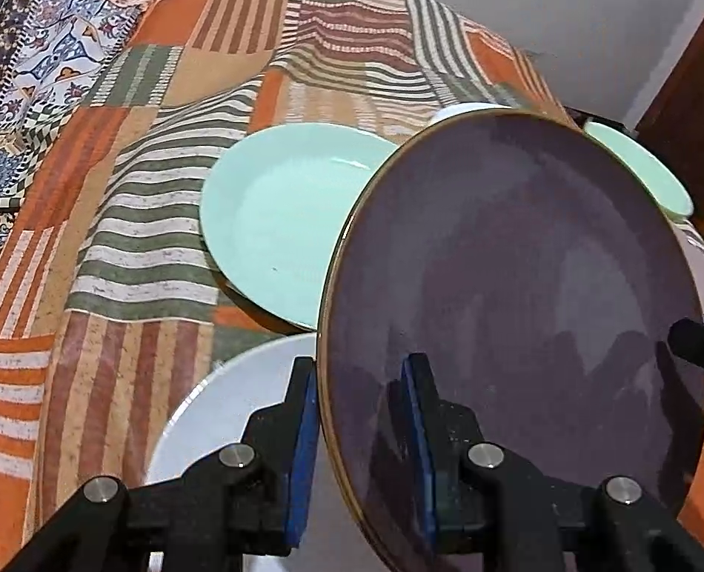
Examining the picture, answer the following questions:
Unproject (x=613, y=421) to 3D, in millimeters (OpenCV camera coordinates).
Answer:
(104, 57, 156)

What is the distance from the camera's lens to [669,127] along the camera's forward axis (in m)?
1.78

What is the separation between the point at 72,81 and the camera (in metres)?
0.49

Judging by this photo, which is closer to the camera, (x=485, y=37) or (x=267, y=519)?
(x=267, y=519)

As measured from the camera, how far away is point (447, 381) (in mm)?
134

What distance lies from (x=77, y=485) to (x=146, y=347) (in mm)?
88

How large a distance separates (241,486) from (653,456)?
17.0 centimetres

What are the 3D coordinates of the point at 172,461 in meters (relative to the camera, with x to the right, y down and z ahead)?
(-0.082, 0.081, 0.186)

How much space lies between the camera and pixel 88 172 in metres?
0.36

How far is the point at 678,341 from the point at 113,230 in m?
0.33

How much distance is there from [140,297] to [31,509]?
0.473 ft

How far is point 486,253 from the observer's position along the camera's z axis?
0.489 feet

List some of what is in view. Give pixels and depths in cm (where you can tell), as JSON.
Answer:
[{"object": "white plate", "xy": [208, 440]}, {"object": "striped patchwork cloth", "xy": [187, 84], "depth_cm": 45.8}, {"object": "mint plate", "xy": [284, 217], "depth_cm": 30.7}]

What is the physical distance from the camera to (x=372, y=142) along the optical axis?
0.35m

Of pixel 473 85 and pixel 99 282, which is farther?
pixel 473 85

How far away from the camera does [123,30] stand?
558mm

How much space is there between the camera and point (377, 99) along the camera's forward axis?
1.473 feet
